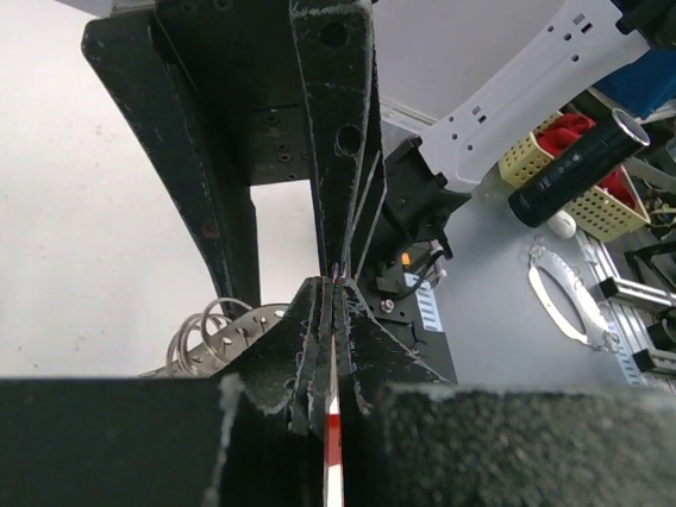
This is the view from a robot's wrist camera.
Query: I need to know whether the black cylinder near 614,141 is too wide for fingers that open to 10 cm. Is it? (Y/N)
Result: N
Query: Which way must the yellow basket near 603,216 move to be centred horizontally in the photo, right or left?
Result: Left
